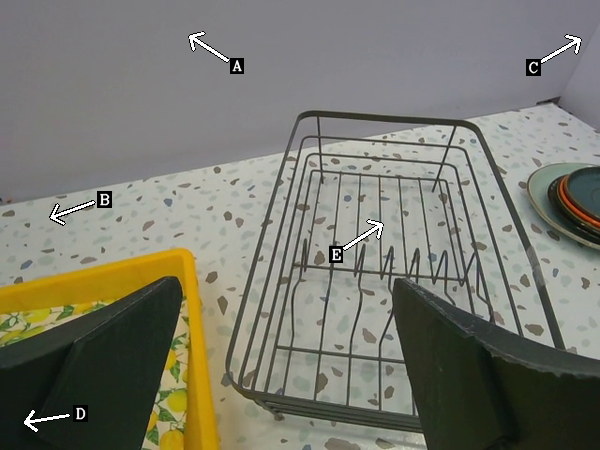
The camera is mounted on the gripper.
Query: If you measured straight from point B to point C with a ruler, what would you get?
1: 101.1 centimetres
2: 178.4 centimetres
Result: 1
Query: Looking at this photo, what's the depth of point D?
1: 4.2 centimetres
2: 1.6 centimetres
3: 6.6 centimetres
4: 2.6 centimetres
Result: 3
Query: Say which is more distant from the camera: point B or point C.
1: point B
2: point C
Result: 2
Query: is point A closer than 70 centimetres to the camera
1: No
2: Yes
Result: 2
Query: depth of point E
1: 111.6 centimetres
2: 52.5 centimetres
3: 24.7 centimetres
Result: 2
